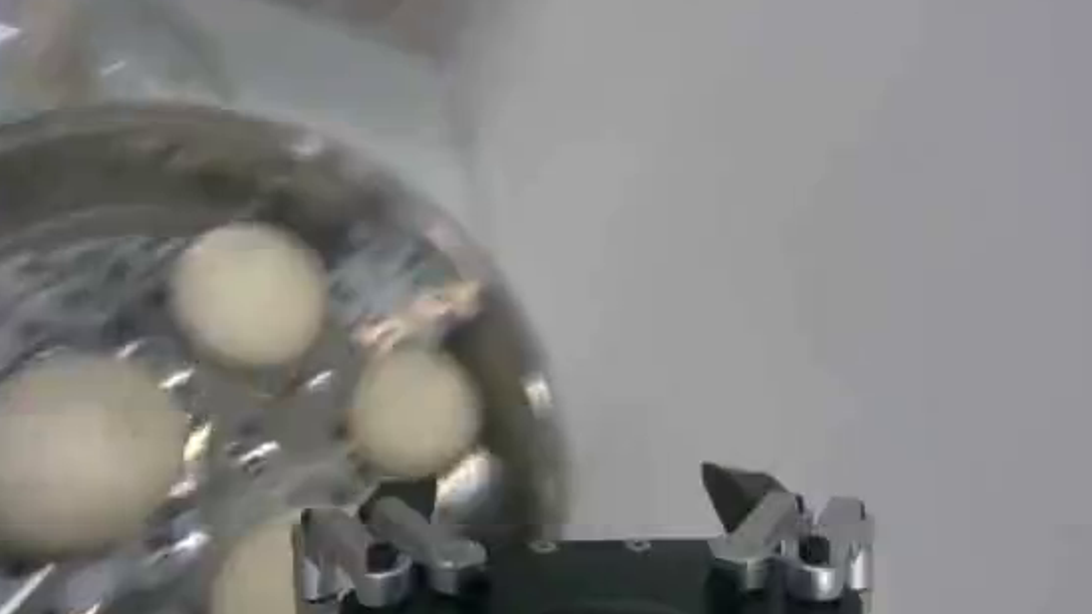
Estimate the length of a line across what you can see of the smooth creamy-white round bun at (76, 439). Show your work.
Real size ≈ 7.6 cm
Endpoints: (60, 553), (89, 356)
Size in pixels = √((89 - 60)² + (553 - 356)²) = 199 px
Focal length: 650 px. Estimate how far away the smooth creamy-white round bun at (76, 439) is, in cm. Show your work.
Depth = focal length × real size / size in pixels = 650 × 7.6 / 199 = 24.8 cm
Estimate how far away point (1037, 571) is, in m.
0.33
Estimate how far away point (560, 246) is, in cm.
65.0
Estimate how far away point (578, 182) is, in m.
0.64
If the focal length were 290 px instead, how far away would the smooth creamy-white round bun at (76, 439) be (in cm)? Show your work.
Depth = focal length × real size / size in pixels = 290 × 7.6 / 199 = 11.1 cm
